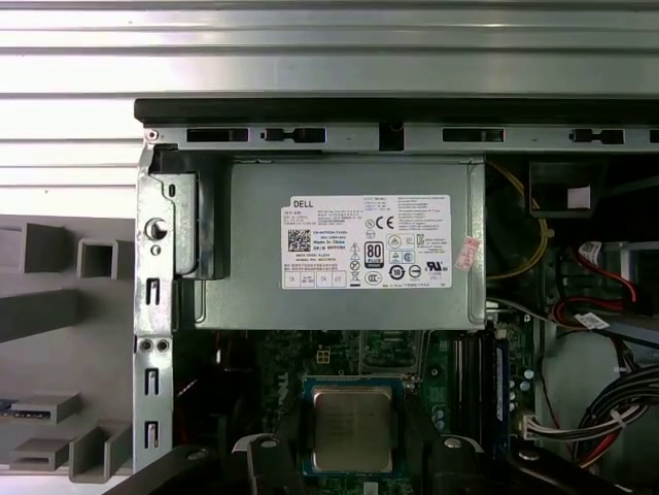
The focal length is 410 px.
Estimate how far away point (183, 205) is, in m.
0.174
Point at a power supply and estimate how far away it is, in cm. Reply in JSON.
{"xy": [340, 242], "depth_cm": 18.6}
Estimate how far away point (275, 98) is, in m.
0.175
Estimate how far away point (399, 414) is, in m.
0.148
